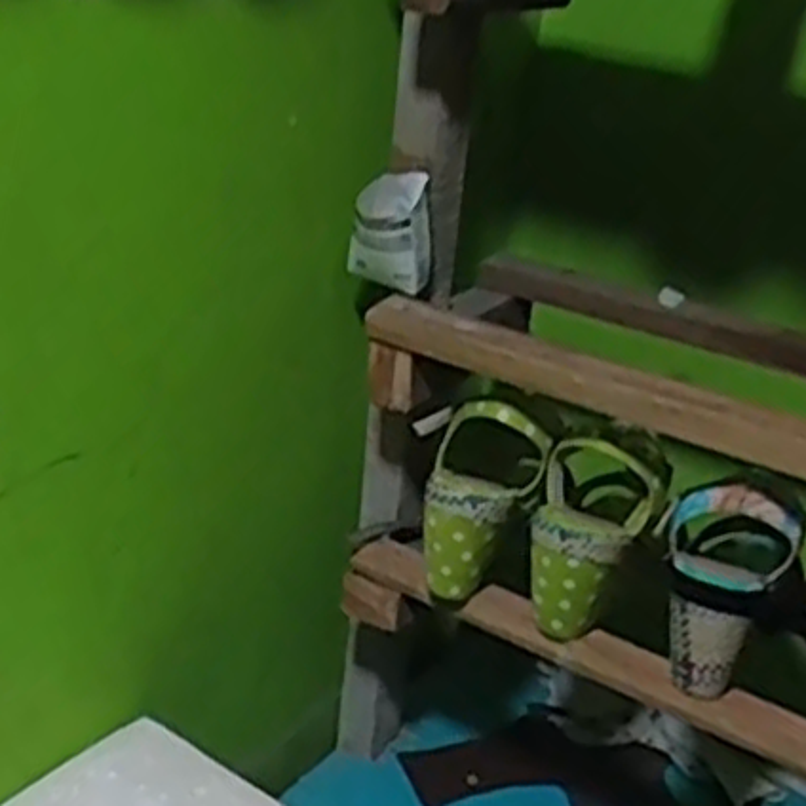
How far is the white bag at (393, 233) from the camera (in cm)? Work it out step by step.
Endpoints: (408, 171), (408, 295)
Actual span ≈ 8.9 cm
Apparent span = 295 - 171 = 124 px
Focal length ≈ 1210 px
Depth = focal length · actual span / apparent span = 1210 · 8.9 / 124 = 86.8 cm
